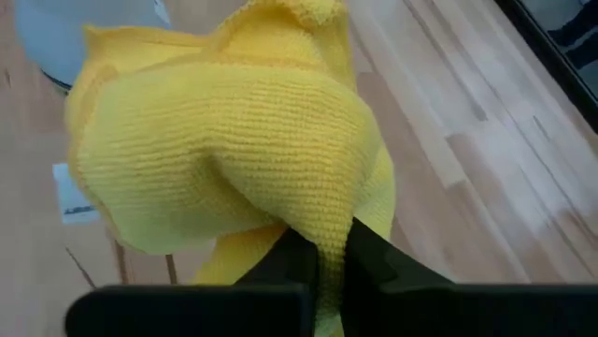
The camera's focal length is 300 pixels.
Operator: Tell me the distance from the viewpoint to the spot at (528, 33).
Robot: 49 cm.
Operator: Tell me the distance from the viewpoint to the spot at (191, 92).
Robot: 9 cm.
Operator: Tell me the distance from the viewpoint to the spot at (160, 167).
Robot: 8 cm.
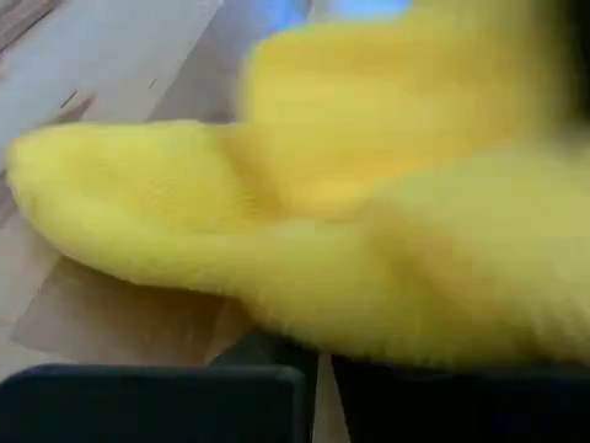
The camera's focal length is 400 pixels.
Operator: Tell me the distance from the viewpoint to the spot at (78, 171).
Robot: 10 cm.
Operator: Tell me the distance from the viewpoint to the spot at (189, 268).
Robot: 9 cm.
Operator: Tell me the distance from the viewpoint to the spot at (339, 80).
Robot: 12 cm.
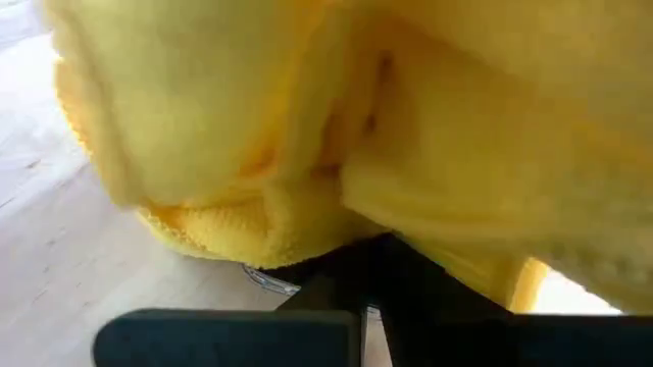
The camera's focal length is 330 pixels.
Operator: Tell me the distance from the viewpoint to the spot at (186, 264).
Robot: 12 cm.
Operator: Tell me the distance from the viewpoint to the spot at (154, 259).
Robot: 12 cm.
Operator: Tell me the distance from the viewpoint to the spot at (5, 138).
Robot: 12 cm.
